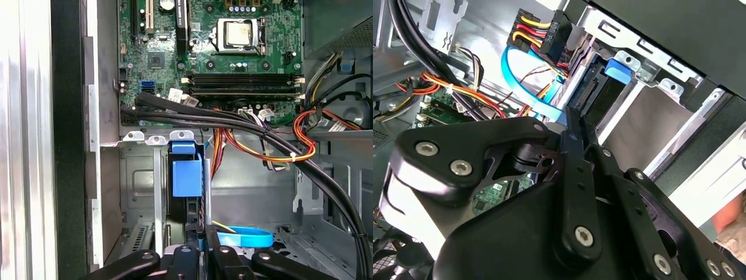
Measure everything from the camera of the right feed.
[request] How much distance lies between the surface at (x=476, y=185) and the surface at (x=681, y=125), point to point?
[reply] 14.3 centimeters
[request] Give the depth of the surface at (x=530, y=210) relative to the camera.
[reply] 7.4 centimeters
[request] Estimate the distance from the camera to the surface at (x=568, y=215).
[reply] 6.9 centimeters
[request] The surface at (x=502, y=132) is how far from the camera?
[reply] 9.7 centimeters
